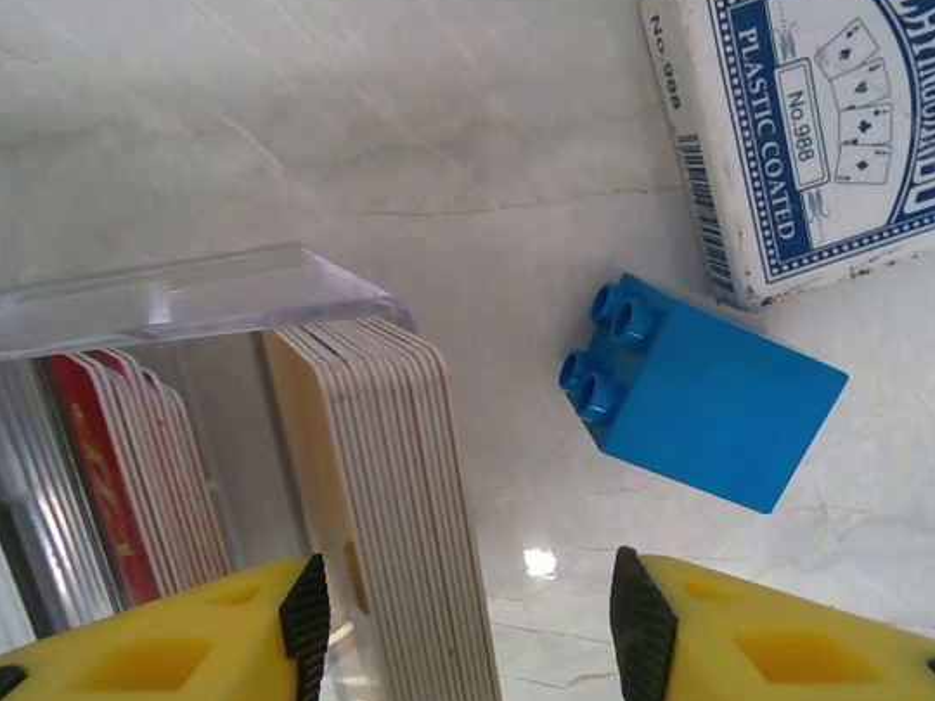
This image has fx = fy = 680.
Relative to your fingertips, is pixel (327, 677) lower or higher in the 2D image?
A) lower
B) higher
A
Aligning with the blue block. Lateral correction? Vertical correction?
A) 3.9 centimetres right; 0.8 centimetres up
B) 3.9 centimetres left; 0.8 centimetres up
A
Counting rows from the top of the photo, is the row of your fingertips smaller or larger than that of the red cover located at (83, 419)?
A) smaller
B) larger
B
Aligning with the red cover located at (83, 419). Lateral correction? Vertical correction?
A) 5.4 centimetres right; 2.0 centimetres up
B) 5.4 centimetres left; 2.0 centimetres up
B
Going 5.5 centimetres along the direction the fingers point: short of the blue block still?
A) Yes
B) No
B
